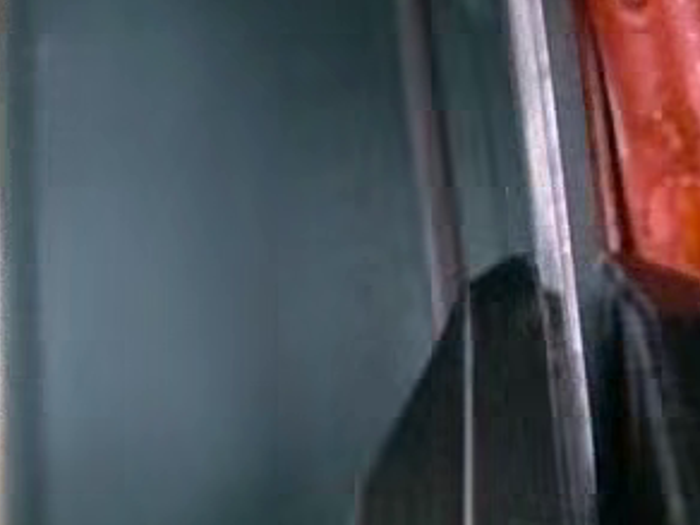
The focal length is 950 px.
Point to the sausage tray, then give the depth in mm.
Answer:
[530, 85], 94 mm

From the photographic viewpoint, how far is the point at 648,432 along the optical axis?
0.07 meters

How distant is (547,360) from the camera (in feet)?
0.24

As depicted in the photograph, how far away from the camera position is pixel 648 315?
0.08 metres

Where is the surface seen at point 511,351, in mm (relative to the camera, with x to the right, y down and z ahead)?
(13, 7, 74)

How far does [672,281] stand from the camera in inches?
3.24

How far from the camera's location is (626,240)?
9.8 centimetres

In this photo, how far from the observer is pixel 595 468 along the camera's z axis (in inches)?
3.02

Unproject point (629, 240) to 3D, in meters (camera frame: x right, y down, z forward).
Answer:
(0.029, -0.002, 0.098)

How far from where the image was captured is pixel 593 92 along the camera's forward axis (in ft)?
0.33

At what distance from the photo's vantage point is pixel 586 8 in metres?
0.10
